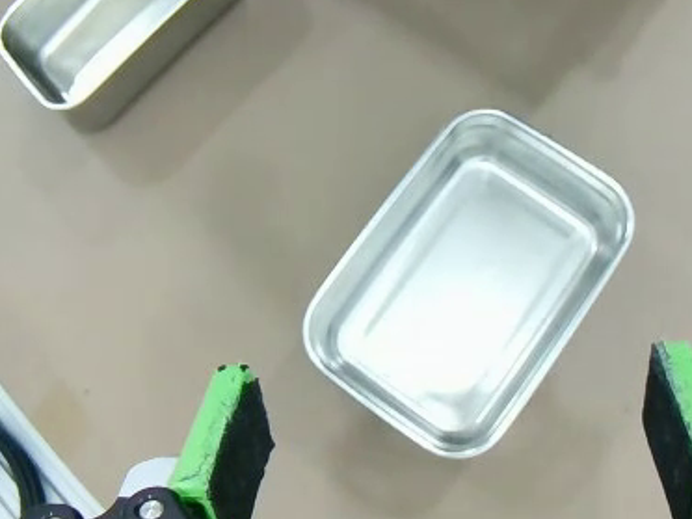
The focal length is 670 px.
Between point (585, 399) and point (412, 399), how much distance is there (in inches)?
4.17

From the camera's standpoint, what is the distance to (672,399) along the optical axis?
0.358 ft

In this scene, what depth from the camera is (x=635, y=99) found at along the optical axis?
16.86 inches

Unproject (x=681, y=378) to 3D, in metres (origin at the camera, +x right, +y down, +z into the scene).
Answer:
(0.060, 0.023, 0.112)

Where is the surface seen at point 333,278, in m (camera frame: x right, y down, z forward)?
(-0.007, 0.010, 0.374)

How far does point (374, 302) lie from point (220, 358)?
10.7 centimetres

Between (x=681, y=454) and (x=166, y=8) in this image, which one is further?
(x=166, y=8)

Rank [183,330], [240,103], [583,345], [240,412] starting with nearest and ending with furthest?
1. [240,412]
2. [583,345]
3. [183,330]
4. [240,103]

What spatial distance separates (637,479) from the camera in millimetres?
376

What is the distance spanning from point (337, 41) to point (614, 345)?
0.282 m

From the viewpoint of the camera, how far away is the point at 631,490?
374 mm

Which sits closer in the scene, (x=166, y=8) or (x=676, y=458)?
(x=676, y=458)

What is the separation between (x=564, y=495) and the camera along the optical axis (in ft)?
1.251

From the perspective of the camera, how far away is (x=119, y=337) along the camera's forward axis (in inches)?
17.56

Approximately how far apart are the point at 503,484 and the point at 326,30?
33.2 cm

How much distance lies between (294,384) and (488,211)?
0.164 metres

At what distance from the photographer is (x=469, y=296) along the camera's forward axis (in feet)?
1.357

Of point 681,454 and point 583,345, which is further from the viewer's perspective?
point 583,345

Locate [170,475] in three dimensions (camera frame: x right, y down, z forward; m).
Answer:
(-0.030, 0.035, 0.106)

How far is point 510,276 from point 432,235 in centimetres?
5.6

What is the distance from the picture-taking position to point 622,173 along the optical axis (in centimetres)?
41.9

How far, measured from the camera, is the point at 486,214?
16.71 inches

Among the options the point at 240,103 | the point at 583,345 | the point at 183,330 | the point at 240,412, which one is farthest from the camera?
the point at 240,103
